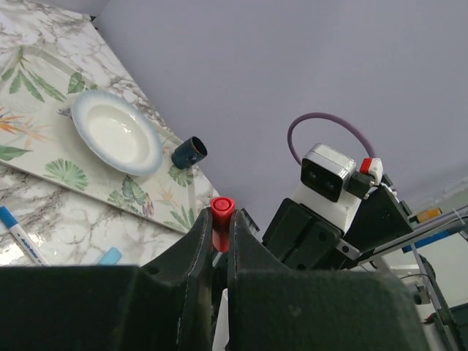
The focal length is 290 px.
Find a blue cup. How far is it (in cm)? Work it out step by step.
Pixel: (191, 151)
Edge pixels: (173, 163), (203, 144)
Apparent span = sqrt((203 - 173)^2 + (163 - 144)^2) = 36 px
Actual span: about 9.6 cm
Depth = focal length * actual span / apparent span = 290 * 9.6 / 36 = 77.3 cm
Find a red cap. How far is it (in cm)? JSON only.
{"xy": [223, 206], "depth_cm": 13.8}
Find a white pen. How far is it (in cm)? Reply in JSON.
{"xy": [7, 217], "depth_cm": 37.7}
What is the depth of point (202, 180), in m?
0.843
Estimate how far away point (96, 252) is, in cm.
46.0
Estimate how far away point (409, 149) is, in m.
0.781
